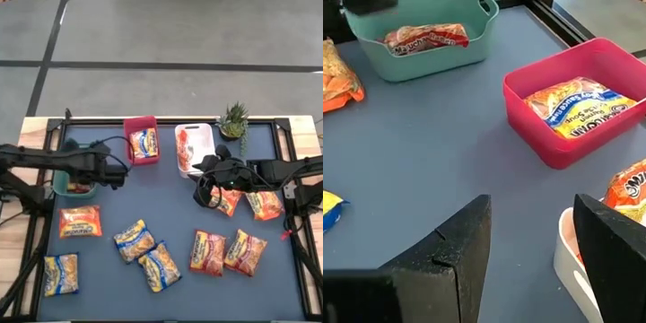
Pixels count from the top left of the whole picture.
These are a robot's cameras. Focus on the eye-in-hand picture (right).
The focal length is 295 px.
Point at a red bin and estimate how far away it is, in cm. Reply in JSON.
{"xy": [556, 147], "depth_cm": 32.2}
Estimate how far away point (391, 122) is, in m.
0.386
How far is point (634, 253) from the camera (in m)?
0.066
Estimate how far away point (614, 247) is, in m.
0.075
